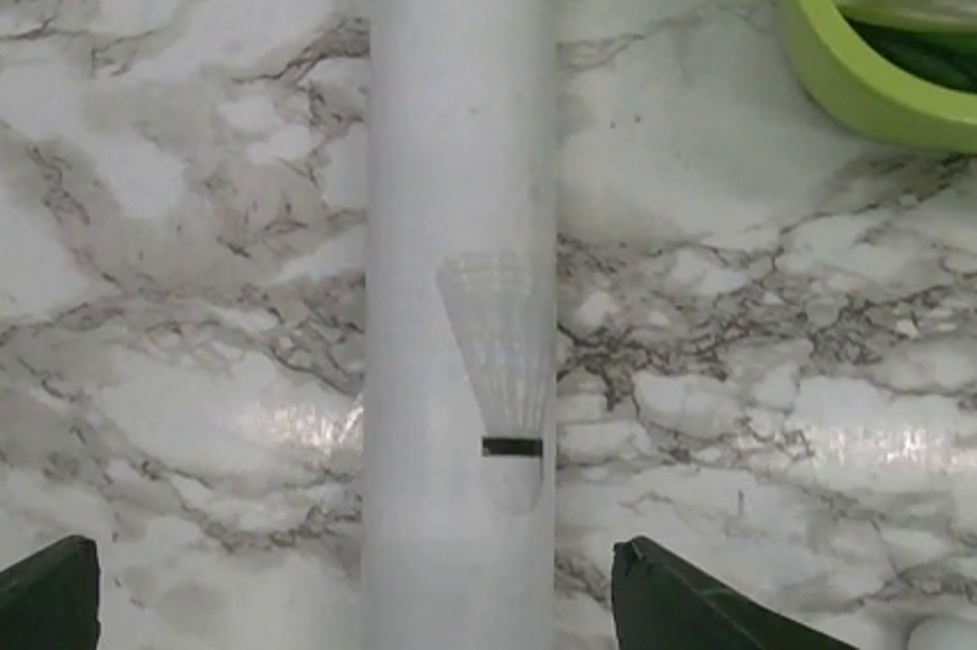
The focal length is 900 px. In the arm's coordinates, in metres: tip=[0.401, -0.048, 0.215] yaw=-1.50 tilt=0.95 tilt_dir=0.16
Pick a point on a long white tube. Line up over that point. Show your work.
Long white tube: at (463, 129)
Spot straight below the gripper: (423, 529)
Gap right in the picture ≈ 0.013 m
Gap up in the picture ≈ 0.126 m
Picture right, in the arm's axes = (cos(yaw), sin(yaw)) = (cos(-1.50), sin(-1.50)) = (0.071, -0.997)
Picture up, in the arm's axes = (-sin(yaw), cos(yaw)) = (0.997, 0.071)
Move = gap right × picture right + gap up × picture up = 0.013 × (0.071, -0.997) + 0.126 × (0.997, 0.071) = (0.127, -0.004) m
Target = tip + move = (0.401, -0.048) + (0.127, -0.004) = (0.528, -0.052) m
Distance to move = √(0.127² + (-0.004)²) = 0.127 m
Already lined up (within 0.02 m)? 0.127 ≥ 0.02, so no
